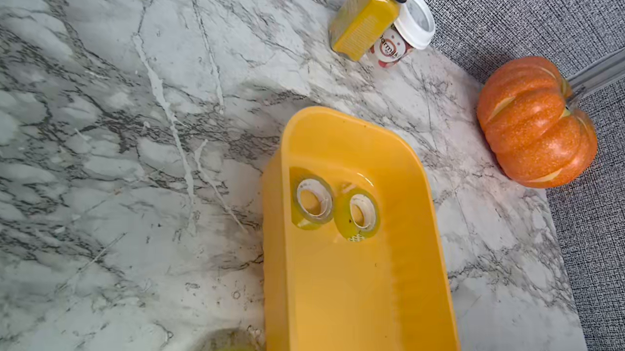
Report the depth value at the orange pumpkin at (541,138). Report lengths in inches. 19.6in
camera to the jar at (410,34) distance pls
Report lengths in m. 0.387m
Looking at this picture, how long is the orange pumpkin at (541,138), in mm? 201mm
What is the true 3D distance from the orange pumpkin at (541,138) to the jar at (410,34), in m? 0.261m
